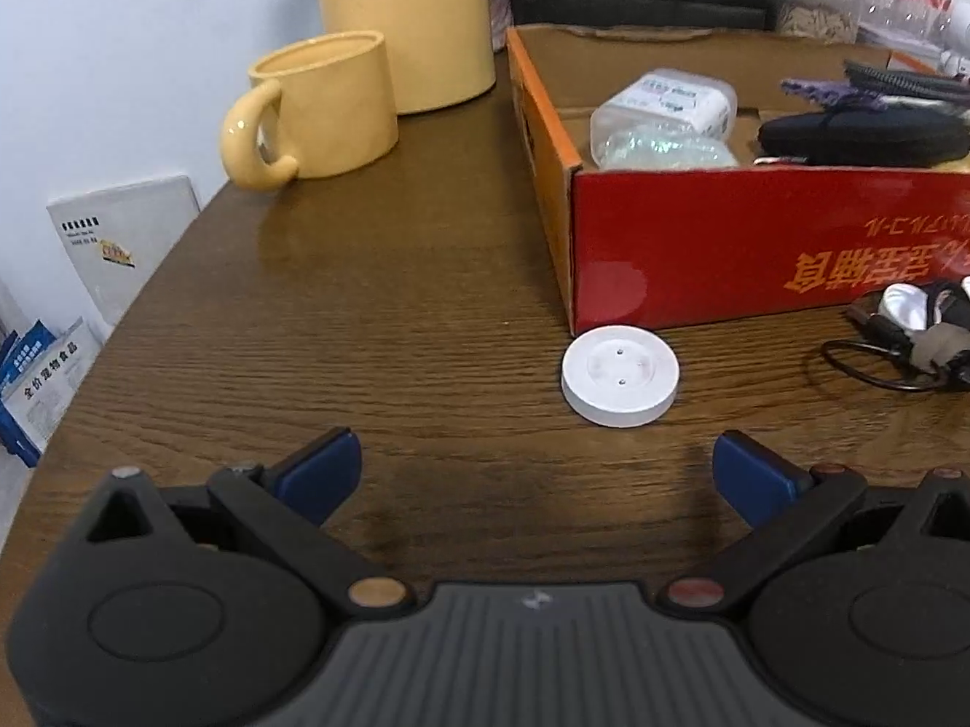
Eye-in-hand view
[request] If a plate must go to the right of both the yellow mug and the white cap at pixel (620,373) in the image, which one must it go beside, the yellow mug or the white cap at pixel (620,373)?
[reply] the white cap
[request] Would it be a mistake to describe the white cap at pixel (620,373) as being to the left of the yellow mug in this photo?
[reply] yes
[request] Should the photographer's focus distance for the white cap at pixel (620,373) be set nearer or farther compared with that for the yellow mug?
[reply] nearer
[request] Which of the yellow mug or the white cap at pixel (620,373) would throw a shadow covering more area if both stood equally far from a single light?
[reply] the yellow mug
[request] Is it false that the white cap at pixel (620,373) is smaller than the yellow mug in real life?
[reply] no
